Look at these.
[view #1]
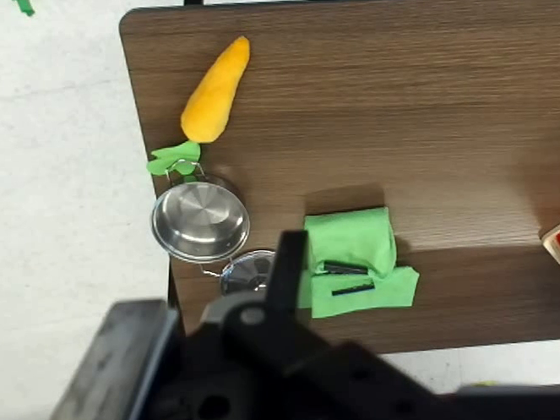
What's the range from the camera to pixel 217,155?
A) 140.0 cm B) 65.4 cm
B
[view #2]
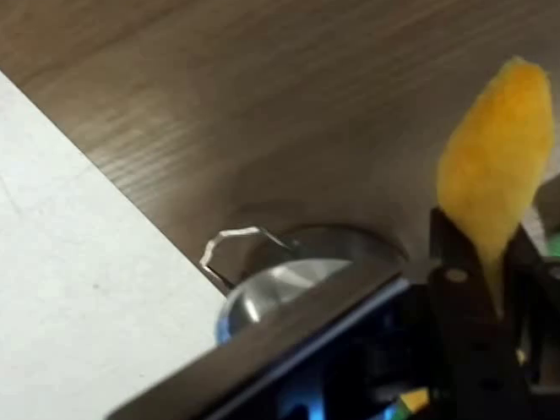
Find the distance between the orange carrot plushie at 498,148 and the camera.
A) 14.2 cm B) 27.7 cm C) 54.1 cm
A
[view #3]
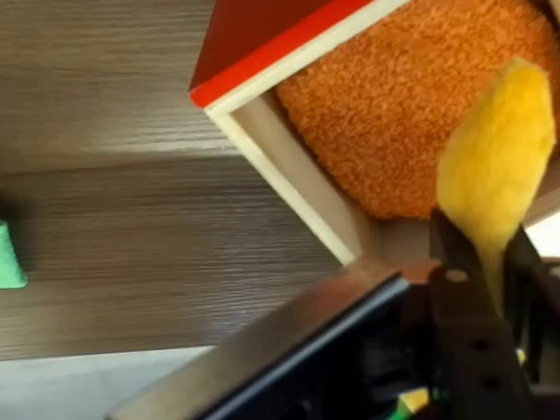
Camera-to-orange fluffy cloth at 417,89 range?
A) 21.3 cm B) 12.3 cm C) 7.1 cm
A
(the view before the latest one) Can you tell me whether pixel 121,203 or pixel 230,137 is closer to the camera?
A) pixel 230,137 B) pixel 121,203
A
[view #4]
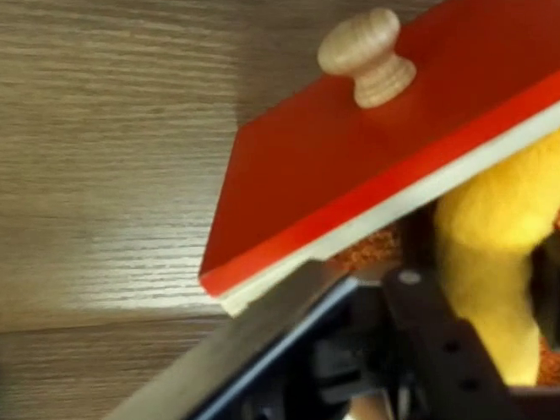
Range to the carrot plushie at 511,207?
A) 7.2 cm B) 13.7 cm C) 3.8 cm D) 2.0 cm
B
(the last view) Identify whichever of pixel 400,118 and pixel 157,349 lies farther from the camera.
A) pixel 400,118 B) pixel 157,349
B
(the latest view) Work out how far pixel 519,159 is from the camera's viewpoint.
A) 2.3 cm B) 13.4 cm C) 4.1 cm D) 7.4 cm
B
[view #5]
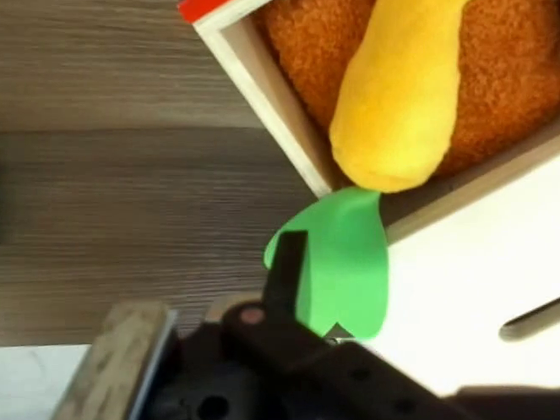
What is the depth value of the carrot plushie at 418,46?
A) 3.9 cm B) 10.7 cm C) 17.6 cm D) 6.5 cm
C
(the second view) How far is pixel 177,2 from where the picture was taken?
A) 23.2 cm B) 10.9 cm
A
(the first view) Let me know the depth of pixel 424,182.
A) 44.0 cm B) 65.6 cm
B
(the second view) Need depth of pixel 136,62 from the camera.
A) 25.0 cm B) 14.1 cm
A
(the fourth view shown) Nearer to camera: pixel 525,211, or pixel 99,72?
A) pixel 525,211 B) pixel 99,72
A
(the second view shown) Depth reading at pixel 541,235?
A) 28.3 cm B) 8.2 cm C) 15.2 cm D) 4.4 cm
A
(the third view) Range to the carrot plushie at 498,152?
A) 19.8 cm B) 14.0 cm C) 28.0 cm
B
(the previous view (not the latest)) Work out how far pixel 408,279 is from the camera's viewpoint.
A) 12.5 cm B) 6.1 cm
A
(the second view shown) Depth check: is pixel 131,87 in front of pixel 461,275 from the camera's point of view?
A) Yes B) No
B
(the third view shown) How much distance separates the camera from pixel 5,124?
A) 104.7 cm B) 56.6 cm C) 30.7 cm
C
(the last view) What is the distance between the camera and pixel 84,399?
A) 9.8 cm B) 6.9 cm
A
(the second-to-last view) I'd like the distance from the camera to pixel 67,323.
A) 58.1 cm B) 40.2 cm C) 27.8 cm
C
